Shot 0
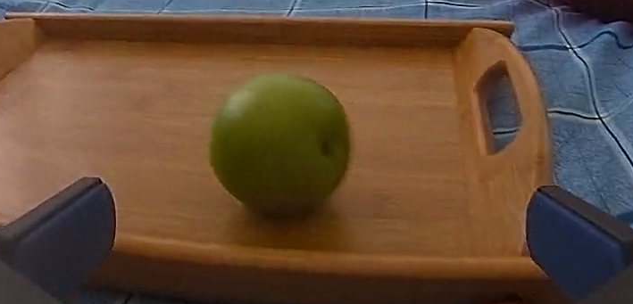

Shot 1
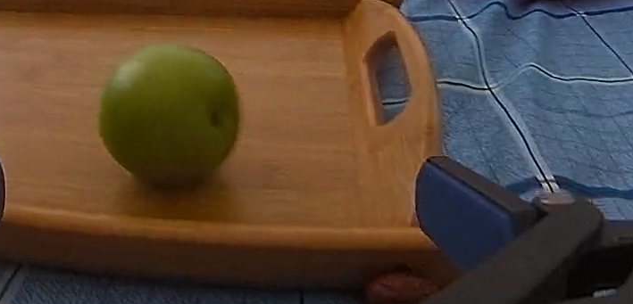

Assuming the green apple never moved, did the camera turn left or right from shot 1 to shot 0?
left
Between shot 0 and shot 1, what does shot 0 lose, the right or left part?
right
